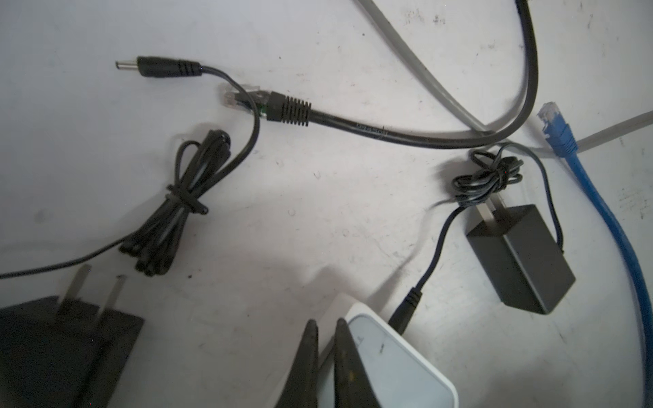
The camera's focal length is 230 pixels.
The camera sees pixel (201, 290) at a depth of 4 in.
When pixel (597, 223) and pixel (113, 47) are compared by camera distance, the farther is pixel (597, 223).
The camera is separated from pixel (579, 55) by 8 in.
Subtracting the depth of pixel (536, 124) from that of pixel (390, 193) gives -2 in.
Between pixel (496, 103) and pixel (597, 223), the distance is 5 in.
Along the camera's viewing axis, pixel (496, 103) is 7 in out.
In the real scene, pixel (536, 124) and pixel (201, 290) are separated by 10 in, point to point.
